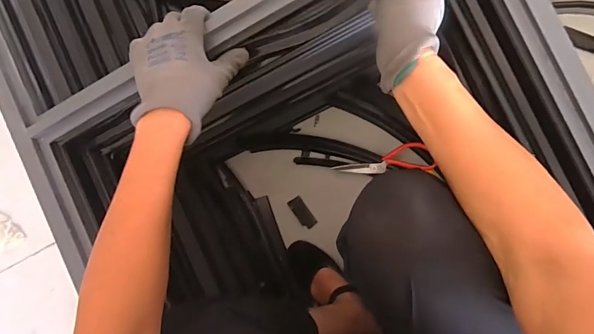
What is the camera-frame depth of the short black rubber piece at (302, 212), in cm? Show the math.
Edges: (292, 198), (312, 227)
Physical size across the view ≈ 7.5 cm
Size in pixels = √((312 − 292)² + (227 − 198)²) = 35 px
Focal length ≈ 360 px
Distance from the camera = focal length × physical size ÷ size in pixels = 360 × 7.5 ÷ 35 = 77.1 cm
